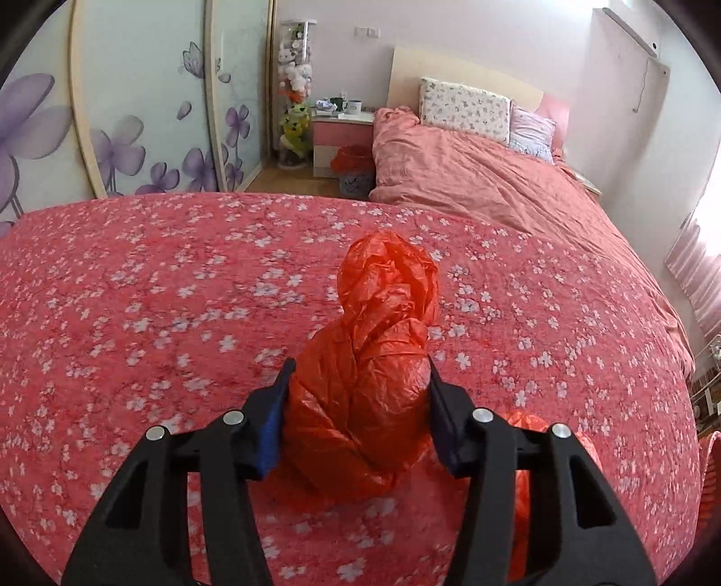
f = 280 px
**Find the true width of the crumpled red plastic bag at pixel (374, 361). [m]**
0.050 m

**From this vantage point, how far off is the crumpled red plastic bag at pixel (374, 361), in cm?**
9.3 cm

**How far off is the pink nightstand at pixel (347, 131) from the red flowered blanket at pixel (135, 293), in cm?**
177.4 cm

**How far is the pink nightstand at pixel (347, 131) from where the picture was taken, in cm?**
157.9 cm

